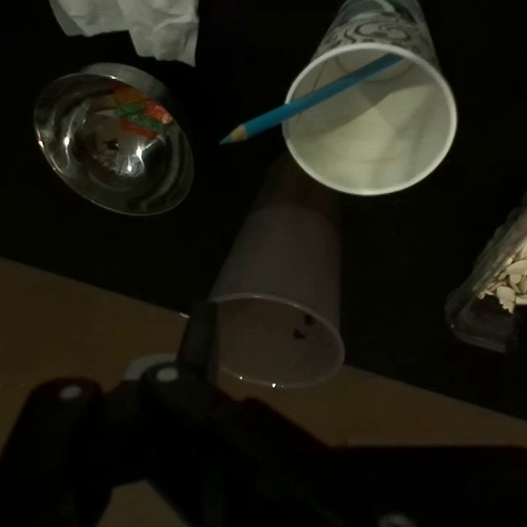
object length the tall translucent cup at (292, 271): 6.5 inches
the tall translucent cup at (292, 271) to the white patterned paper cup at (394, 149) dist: 3.7 inches
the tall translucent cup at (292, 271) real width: 3.2 inches
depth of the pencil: 11.0 inches
